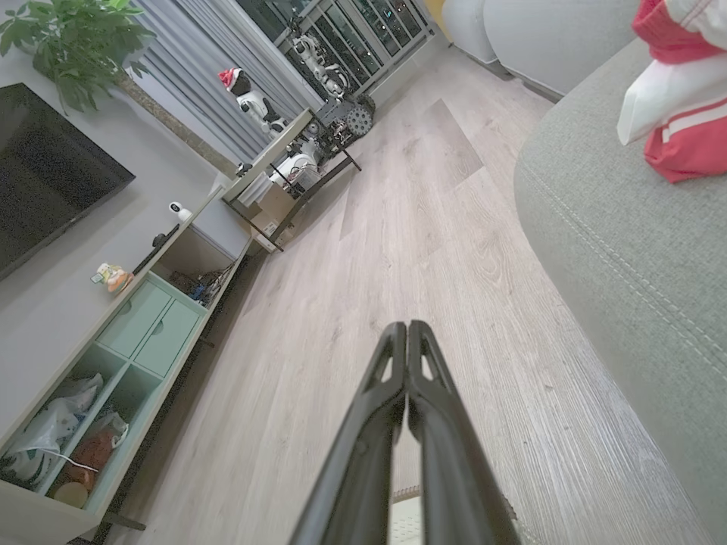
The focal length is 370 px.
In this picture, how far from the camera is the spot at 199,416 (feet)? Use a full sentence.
The spot at 199,416 appears at a camera distance of 5.3 feet.
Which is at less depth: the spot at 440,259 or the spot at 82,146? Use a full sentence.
Between the spot at 440,259 and the spot at 82,146, the one that comes first in depth is the spot at 440,259.
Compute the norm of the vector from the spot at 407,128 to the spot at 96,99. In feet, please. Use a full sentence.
Taking depth into account, the spot at 407,128 and the spot at 96,99 are 6.9 feet apart.
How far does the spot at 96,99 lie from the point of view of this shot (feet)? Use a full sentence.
Looking through the camera, the spot at 96,99 is about 8.8 feet away.
